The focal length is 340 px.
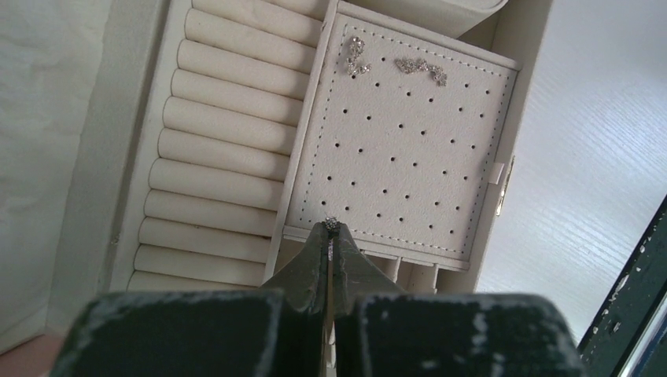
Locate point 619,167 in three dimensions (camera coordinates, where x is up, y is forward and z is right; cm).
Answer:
(1.8, 28.0, 23.7)

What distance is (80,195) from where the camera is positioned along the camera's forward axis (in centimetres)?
13.6

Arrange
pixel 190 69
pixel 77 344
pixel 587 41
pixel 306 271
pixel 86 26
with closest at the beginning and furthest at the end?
pixel 77 344 → pixel 306 271 → pixel 86 26 → pixel 190 69 → pixel 587 41

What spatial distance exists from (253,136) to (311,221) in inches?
1.91

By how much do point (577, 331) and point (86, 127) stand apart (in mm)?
372

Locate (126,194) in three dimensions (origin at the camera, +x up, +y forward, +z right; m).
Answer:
(-0.002, 0.139, -0.086)

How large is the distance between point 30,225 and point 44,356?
5.2 centimetres

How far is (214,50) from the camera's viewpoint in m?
0.153

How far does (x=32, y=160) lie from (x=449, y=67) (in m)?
0.175

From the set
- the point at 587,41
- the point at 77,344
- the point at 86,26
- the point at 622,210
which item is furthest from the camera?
the point at 622,210

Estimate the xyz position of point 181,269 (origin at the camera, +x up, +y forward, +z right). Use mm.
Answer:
(-37, 154, -71)

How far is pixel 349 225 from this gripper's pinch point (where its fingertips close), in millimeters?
17

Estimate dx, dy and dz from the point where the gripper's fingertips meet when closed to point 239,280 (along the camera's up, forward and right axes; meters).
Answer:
(-0.026, 0.011, -0.044)

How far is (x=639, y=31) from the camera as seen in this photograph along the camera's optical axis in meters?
0.271

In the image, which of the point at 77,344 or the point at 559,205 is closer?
the point at 77,344

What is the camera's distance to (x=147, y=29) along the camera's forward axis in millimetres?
135

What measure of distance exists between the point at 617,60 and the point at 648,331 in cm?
23.7

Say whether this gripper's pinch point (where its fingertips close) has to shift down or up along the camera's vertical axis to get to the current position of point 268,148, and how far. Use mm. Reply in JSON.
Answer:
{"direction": "up", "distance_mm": 37}

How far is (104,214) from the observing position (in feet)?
0.453

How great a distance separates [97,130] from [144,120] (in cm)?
1.9

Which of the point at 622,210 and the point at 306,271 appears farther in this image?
the point at 622,210

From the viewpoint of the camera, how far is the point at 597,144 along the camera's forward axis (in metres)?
0.273

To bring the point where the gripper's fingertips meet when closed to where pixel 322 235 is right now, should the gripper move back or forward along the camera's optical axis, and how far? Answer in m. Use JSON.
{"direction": "back", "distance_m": 0.023}

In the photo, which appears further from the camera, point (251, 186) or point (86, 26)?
point (251, 186)

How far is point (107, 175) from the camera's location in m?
0.137

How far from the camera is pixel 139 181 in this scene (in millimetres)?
143

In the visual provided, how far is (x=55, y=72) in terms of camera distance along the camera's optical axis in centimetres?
11.5
